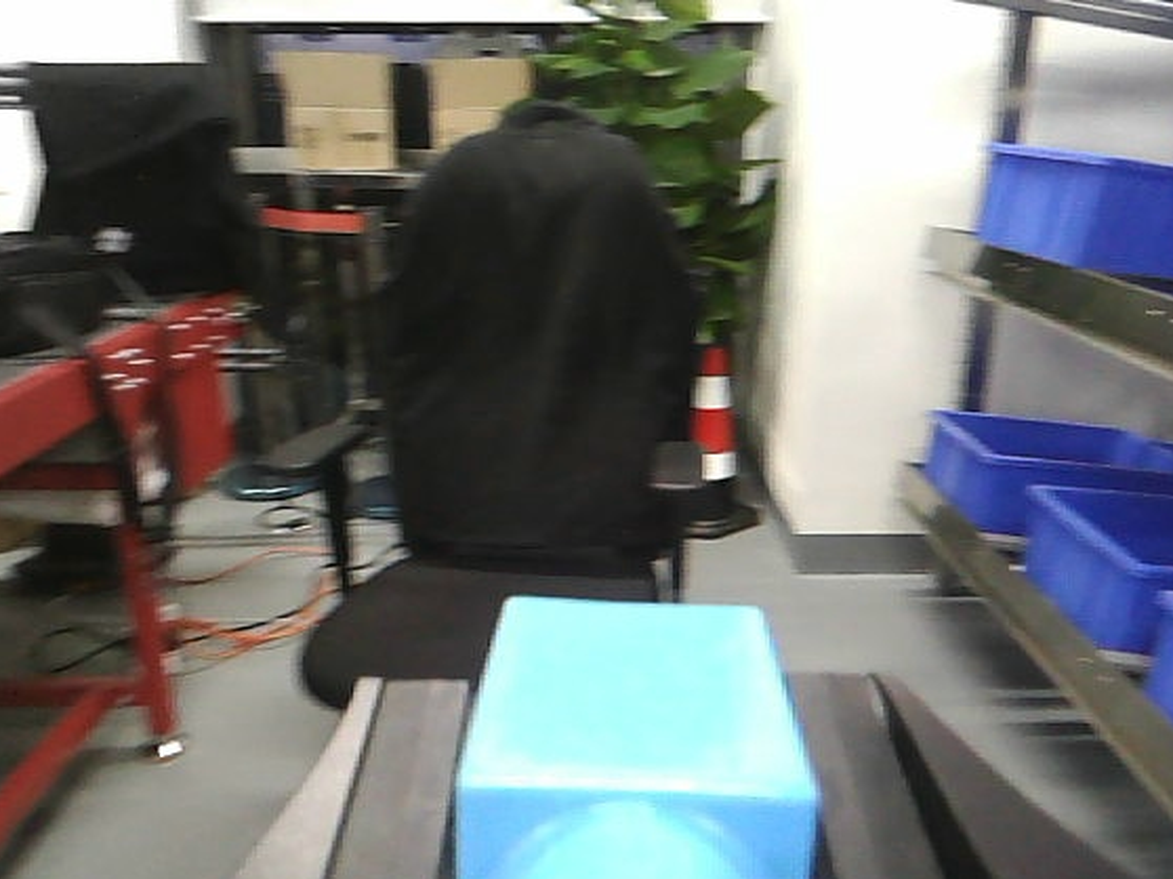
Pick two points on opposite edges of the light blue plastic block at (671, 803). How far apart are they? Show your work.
Real span ≈ 2.8 cm
Endpoints: (457, 803), (816, 803)
Span in pixels = 816 - 457 = 359 px
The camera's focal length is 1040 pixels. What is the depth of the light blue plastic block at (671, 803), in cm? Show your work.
Depth = focal length * real span / span in pixels = 1040 * 2.8 / 359 = 8.1 cm
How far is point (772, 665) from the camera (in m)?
0.100
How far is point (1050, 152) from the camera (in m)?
1.681
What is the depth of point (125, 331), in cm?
178.2
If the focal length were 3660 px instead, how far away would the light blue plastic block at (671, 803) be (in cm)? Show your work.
Depth = focal length * real span / span in pixels = 3660 * 2.8 / 359 = 28.5 cm
